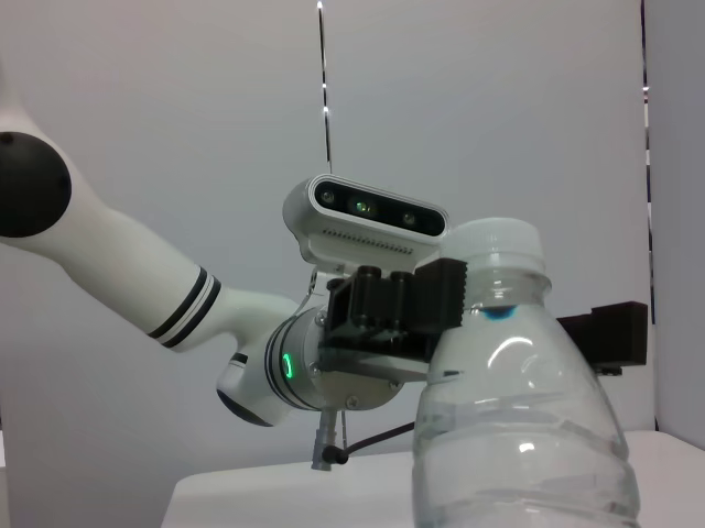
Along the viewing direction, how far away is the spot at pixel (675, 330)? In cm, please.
81.7
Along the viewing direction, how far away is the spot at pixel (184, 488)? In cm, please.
72.8
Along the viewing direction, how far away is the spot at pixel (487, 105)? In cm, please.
82.3
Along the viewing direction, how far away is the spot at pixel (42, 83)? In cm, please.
74.9
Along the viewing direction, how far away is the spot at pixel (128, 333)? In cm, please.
78.1
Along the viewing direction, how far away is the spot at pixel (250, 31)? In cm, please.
78.4
